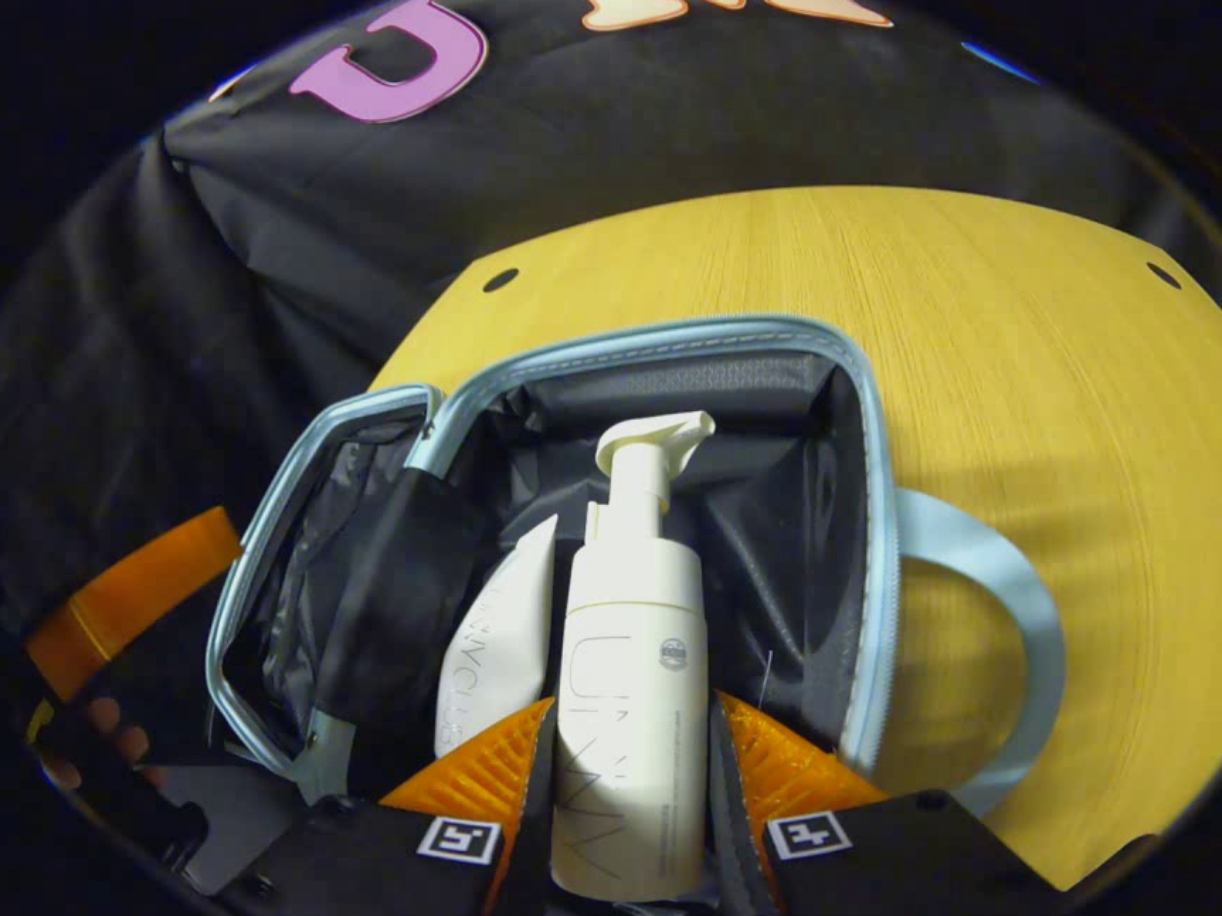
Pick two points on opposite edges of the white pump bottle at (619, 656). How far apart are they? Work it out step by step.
Actual span ≈ 4.3 cm
Opposite edges: (560, 655), (708, 659)
Span in pixels = √((708 - 560)² + (659 - 655)²) = 148 px
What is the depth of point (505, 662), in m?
0.18
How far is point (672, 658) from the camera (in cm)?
12.1
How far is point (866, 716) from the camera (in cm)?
9.5
